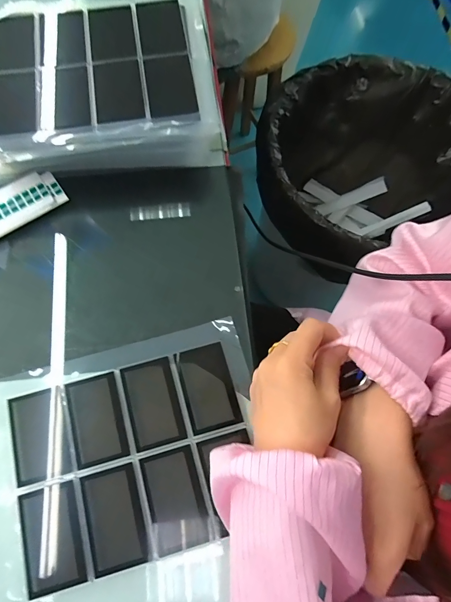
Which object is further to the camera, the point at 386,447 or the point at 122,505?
the point at 122,505

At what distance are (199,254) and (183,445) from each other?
0.696ft

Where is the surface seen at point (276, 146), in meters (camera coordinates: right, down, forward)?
(0.101, -0.312, 0.673)

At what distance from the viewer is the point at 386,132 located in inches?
34.57

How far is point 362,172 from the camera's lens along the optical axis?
3.151ft

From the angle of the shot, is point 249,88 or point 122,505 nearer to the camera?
point 122,505

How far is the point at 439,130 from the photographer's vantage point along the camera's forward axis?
0.82 meters

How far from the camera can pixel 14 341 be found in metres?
0.30

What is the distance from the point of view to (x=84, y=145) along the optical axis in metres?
0.34

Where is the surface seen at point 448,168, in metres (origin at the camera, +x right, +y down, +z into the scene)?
(0.533, -0.309, 0.809)

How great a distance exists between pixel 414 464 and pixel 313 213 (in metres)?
0.50

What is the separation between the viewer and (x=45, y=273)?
13.25 inches

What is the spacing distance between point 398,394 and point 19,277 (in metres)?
0.40

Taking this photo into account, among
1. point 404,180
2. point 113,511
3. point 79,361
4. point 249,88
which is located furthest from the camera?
point 249,88

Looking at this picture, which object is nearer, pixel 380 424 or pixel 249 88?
pixel 380 424

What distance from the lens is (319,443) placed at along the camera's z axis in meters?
0.21

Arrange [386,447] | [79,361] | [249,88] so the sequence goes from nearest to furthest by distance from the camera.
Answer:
[386,447] < [79,361] < [249,88]

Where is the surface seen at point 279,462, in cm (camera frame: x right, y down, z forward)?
(3.4, 10.6, 18.4)

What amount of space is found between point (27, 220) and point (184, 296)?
21.1 centimetres

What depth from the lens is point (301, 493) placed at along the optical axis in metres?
0.17

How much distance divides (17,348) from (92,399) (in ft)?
0.33

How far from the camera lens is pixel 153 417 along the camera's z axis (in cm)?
28.0

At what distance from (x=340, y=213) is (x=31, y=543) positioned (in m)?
1.06
